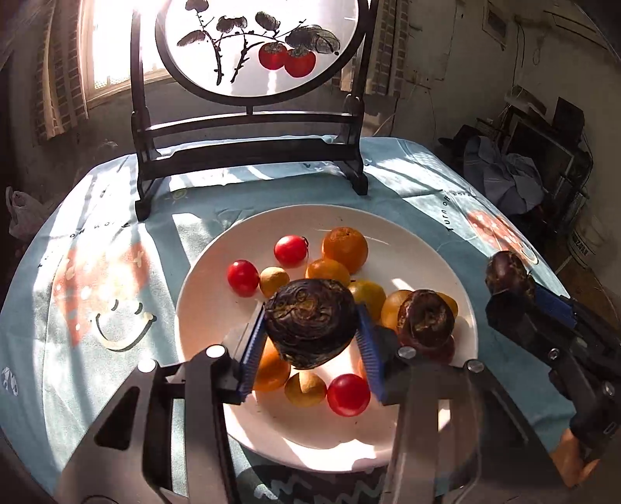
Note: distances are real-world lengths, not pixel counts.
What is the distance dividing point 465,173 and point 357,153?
795mm

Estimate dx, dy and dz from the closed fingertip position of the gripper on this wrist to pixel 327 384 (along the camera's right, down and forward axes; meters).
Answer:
(0.013, 0.068, 0.025)

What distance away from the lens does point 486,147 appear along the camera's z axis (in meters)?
0.808

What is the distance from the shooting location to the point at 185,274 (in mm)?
217

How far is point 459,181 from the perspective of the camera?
0.438m

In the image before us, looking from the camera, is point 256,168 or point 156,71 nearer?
point 256,168

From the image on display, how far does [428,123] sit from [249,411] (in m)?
1.327

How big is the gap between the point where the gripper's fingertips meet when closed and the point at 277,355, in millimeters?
40

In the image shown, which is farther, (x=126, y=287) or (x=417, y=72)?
(x=417, y=72)

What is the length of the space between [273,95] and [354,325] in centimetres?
32.1

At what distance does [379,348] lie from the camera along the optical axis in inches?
3.23

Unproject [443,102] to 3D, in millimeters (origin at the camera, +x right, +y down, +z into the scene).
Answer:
(700, -755, 947)

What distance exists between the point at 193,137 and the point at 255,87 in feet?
2.207

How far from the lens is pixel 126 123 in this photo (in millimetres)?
639

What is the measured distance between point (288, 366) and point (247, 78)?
1.145 feet

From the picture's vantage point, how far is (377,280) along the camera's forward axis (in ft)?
0.774

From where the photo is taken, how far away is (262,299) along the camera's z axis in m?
0.206

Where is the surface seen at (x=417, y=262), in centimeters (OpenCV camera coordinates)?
(11.7, 1.8, 24.2)

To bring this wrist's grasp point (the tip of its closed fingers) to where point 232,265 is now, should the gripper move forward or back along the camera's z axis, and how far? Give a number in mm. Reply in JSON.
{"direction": "forward", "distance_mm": 67}

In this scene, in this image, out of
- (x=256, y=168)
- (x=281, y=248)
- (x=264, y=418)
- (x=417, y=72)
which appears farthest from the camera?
(x=417, y=72)

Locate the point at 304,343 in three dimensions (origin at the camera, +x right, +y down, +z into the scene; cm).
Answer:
(-0.2, 4.2, 9.8)

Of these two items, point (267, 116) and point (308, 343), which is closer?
point (308, 343)

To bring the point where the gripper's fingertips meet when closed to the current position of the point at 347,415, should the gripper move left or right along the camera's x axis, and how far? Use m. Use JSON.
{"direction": "right", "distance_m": 0.025}

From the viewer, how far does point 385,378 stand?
0.226 ft

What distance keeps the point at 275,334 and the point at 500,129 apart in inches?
63.80

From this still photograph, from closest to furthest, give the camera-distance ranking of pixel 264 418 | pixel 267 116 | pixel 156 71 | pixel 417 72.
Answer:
pixel 264 418
pixel 267 116
pixel 156 71
pixel 417 72

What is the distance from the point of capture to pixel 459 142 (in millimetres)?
898
